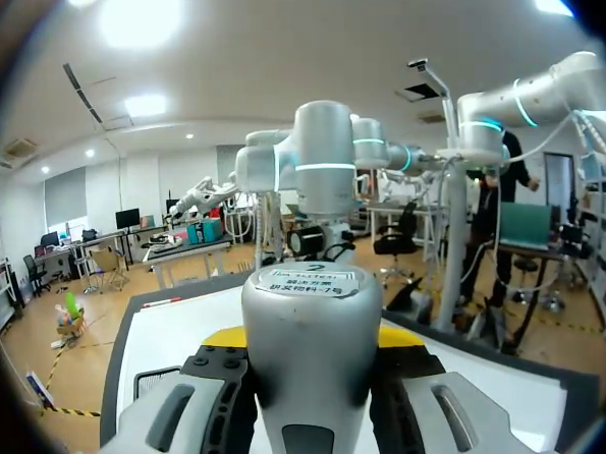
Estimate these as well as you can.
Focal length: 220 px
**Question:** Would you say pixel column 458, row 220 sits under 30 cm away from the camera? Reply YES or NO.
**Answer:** NO.

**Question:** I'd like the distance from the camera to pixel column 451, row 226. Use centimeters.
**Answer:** Pixel column 451, row 226 sits about 86.4 cm away.

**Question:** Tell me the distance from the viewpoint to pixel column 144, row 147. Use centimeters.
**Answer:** It's about 353.2 cm away.

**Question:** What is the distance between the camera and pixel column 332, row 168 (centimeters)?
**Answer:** About 31.6 cm.

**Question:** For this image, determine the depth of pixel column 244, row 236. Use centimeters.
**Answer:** 489.3 cm or so.

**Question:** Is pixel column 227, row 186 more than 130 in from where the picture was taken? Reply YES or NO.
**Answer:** NO.

